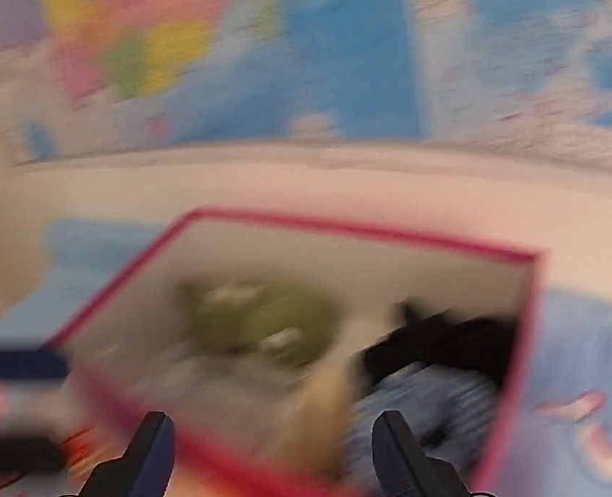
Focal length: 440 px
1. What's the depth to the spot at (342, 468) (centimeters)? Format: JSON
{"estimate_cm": 20.7}
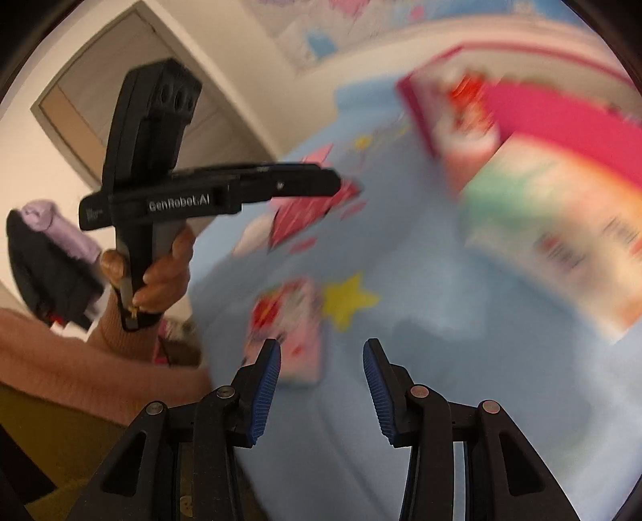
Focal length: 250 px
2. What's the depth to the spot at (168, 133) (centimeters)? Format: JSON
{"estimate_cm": 12.4}
